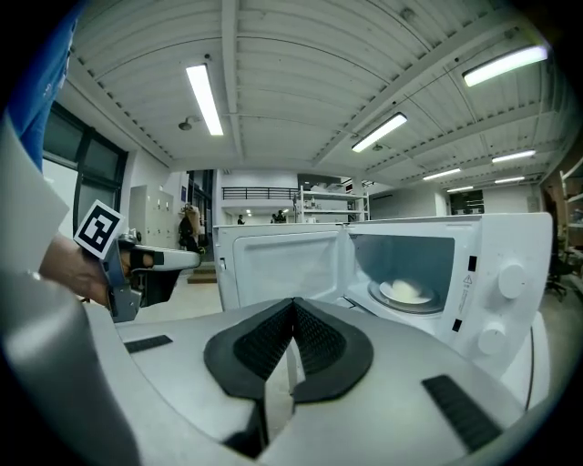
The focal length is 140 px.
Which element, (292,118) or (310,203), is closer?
(292,118)

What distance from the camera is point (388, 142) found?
232.4 cm

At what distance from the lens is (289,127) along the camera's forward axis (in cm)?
215.4

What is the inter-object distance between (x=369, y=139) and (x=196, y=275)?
4.18 m

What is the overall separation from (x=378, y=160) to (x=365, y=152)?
646 millimetres

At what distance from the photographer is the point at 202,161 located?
279.7 centimetres

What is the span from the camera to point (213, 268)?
2.72 m

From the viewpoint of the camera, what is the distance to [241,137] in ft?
7.61

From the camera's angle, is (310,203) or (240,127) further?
(310,203)

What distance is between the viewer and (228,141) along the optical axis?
237.2cm

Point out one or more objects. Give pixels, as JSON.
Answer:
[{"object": "dish", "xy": [404, 292]}]

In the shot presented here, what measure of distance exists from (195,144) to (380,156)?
14.489 ft

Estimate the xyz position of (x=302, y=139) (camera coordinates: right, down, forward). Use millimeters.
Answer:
(157, -2026, 2538)

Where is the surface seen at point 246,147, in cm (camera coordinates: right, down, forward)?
(-111.4, -199.1, 269.4)

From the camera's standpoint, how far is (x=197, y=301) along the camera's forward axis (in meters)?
1.63

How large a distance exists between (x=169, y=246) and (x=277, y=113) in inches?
129.91

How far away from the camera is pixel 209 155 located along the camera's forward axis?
2.74m
